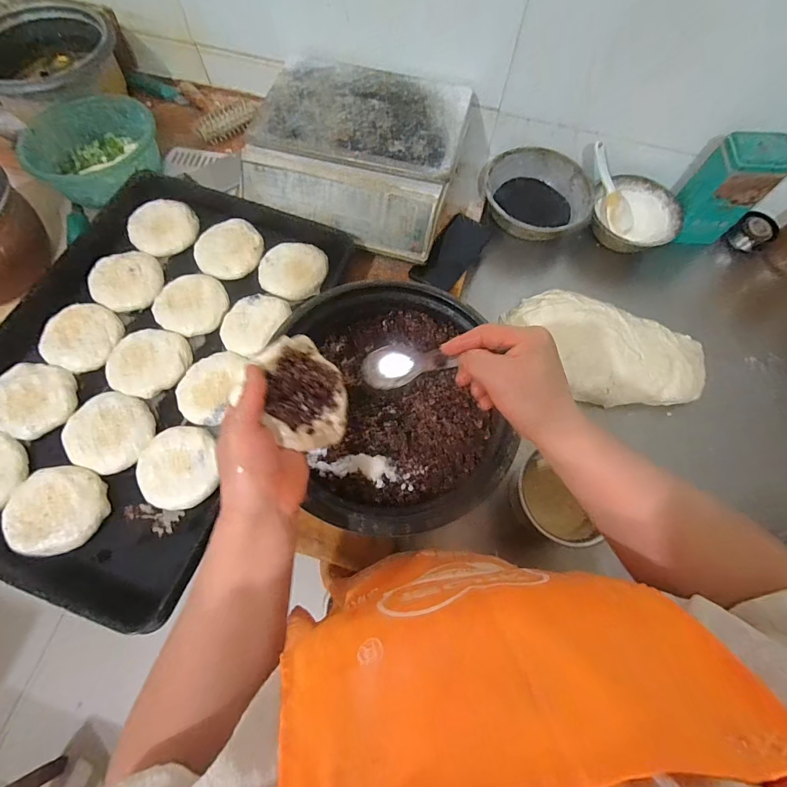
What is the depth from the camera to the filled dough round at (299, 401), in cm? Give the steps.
Edges: (301, 335), (301, 453)
Actual size across the view ≈ 11.0 cm
Size in pixels = 453 − 335 = 118 px
Focal length ≈ 400 px
Depth = focal length × actual size ÷ size in pixels = 400 × 11.0 ÷ 118 = 37.3 cm
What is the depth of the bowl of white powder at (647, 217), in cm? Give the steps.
Edges: (591, 214), (682, 214)
Actual size across the view ≈ 16.0 cm
Size in pixels = 682 − 591 = 91 px
Depth = focal length × actual size ÷ size in pixels = 400 × 16.0 ÷ 91 = 70.3 cm
